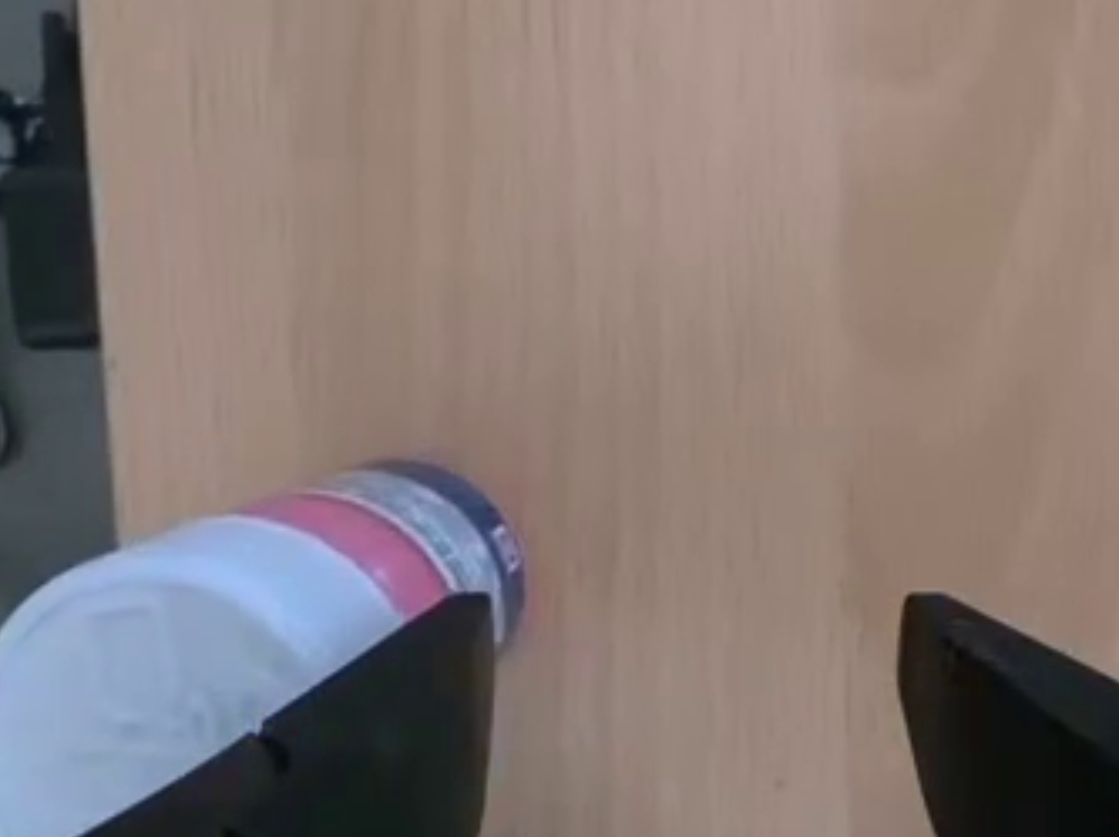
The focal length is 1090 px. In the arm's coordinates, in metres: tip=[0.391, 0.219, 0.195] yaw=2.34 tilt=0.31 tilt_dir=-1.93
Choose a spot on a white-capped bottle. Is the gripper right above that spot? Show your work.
White-capped bottle: pixel (230, 680)
Spot straight below the gripper: (730, 546)
Error right in the picture ≈ -0.039 m
Error up in the picture ≈ 0.000 m
Picture right, in the arm's axes = (cos(yaw), sin(yaw)) = (cos(2.34), sin(2.34)) = (-0.696, 0.718)
Picture up, in the arm's axes = (-sin(yaw), cos(yaw)) = (-0.718, -0.696)
Move = error right × picture right + error up × picture up = -0.039 × (-0.696, 0.718) + 0.000 × (-0.718, -0.696) = (0.027, -0.028) m
New position = tip + move = (0.391, 0.219) + (0.027, -0.028) = (0.418, 0.191) m
Distance to move = √(0.027² + (-0.028)²) = 0.039 m
Lined up (within 0.02 m)? 0.039 ≥ 0.02, so no
